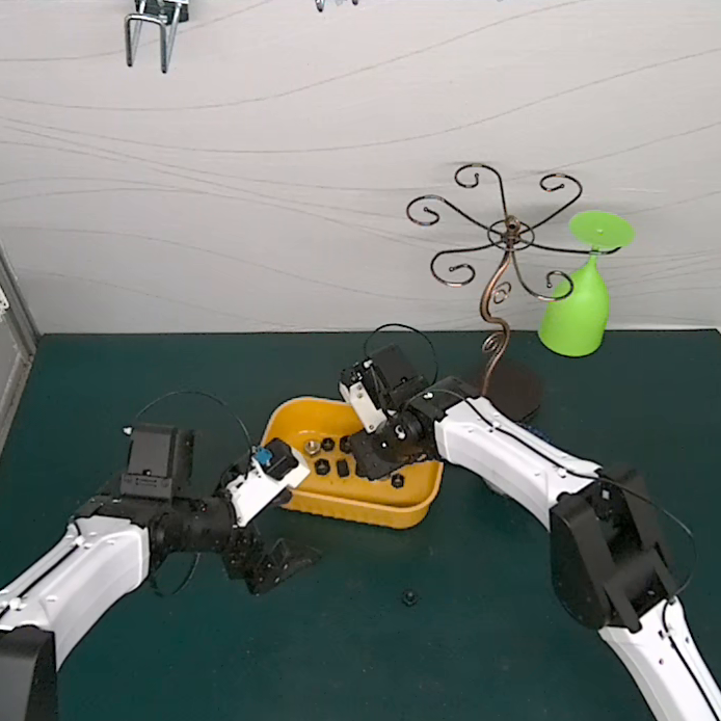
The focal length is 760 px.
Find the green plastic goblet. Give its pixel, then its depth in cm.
(577, 324), 95.6 cm
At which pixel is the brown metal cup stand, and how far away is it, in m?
(512, 238), 0.903 m
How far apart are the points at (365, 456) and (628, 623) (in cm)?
40.3
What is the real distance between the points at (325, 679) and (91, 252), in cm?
69.5
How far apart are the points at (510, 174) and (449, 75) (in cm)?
14.1
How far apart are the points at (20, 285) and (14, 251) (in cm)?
6.0
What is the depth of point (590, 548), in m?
0.64
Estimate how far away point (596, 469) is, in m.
0.68
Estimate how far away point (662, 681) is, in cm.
66.0
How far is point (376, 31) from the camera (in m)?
0.87
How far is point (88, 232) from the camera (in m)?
1.11
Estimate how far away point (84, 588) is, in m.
0.55
